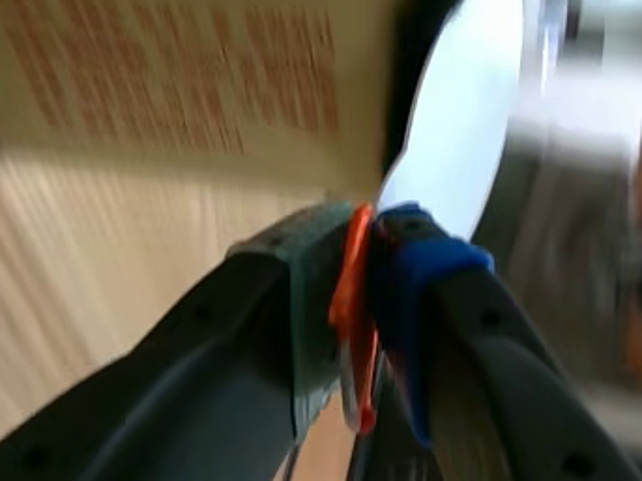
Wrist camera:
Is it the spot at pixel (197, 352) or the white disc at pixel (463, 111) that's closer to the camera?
the spot at pixel (197, 352)
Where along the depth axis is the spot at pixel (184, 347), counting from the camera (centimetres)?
7.9 cm
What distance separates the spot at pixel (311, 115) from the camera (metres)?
0.148 m
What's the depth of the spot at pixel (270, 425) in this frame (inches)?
3.6 in
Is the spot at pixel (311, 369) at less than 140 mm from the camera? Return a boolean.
true
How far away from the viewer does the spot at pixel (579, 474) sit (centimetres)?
6.3 cm
